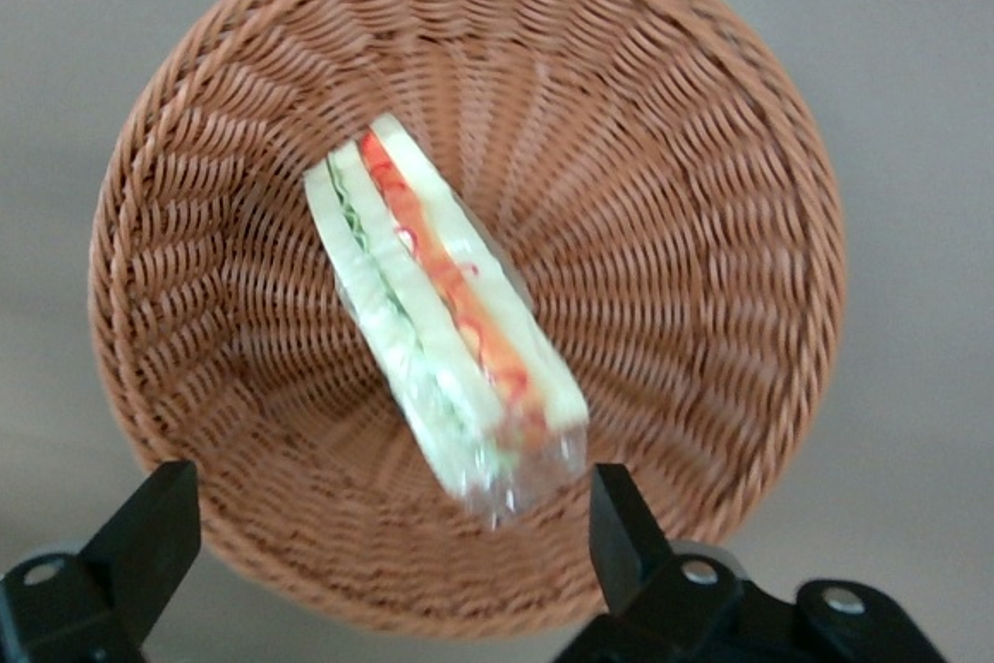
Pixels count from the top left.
1. Along the approach direction, how far is the sandwich at pixel (x=442, y=310) past the fingertips (centimeters)? Use a full sentence.
The axial distance from the jaws to the sandwich at pixel (x=442, y=310) is 5 centimetres.
2. How far is the sandwich at pixel (x=442, y=310) from the tool's pointing line, up or down, in the wrist camera image (centimeters)? Use a full sentence.
In the wrist camera image, the vertical offset of the sandwich at pixel (x=442, y=310) from the gripper's pointing line is 3 centimetres up.
3. Estimate how far the sandwich at pixel (x=442, y=310) sits to the left or right of the gripper tips. Measure in centimeters. Use a full sentence.
Relative to the jaws, the side-to-side position of the sandwich at pixel (x=442, y=310) is 1 centimetre to the right.
